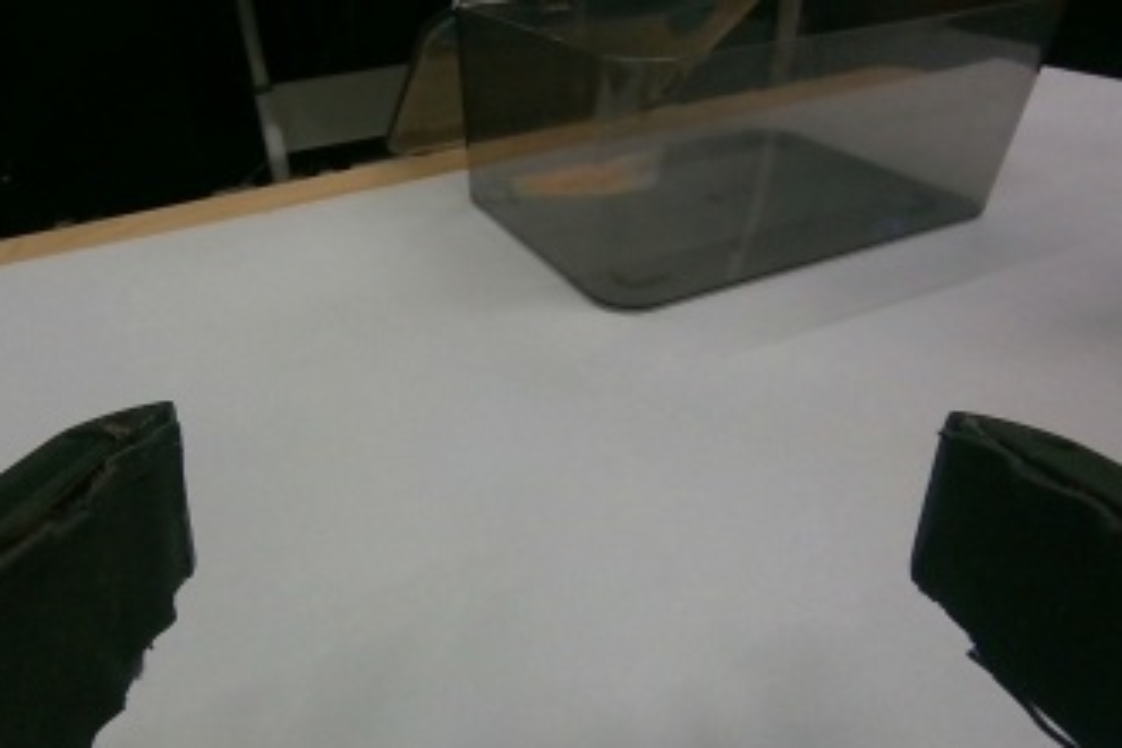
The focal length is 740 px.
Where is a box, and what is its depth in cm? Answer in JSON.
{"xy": [725, 141], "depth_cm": 27.2}
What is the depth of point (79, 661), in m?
0.07
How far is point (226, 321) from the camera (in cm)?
31.7
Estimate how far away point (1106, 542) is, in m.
0.07
